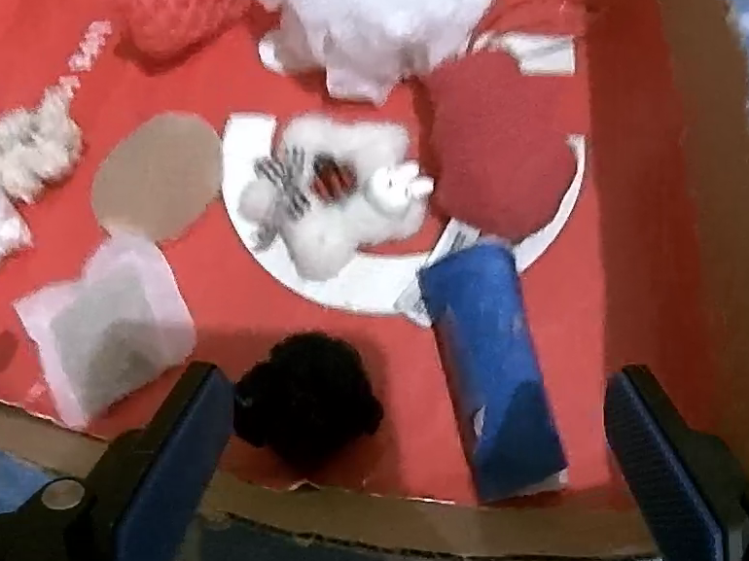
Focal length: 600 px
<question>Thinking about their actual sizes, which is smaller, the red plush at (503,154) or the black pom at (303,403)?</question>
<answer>the black pom</answer>
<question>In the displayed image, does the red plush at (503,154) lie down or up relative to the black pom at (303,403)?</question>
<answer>up</answer>
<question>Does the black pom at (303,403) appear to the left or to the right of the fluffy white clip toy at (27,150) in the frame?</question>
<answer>right</answer>
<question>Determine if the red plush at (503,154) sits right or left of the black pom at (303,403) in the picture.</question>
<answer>right</answer>
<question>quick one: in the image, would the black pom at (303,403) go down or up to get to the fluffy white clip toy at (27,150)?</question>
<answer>up</answer>
